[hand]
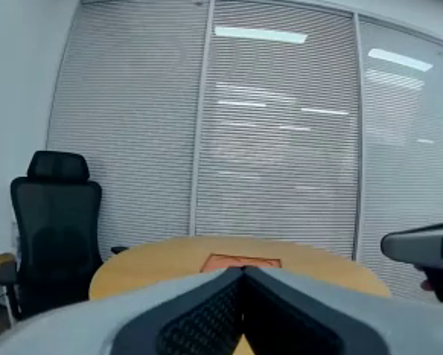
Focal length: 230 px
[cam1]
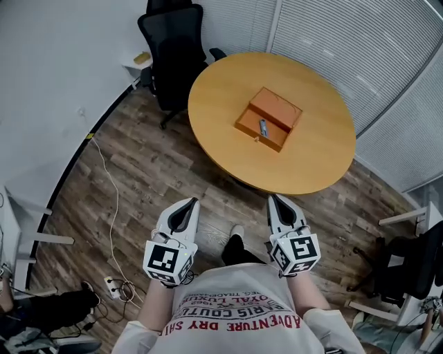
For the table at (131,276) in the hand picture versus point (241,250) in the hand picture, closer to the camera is the table at (131,276) in the hand picture.
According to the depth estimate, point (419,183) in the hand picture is 1.40 m from the camera.
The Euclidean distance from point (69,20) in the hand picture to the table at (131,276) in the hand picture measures 1.94 m.
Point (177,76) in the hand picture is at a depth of 1.45 m.
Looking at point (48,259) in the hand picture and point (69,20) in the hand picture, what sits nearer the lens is point (48,259) in the hand picture.
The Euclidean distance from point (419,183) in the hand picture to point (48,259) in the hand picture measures 2.52 m.
